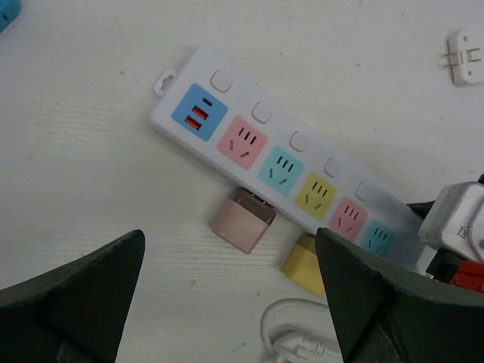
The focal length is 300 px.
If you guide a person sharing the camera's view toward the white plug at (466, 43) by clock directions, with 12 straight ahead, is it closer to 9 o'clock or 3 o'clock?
3 o'clock

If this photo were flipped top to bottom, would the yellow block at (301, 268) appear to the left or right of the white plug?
Left

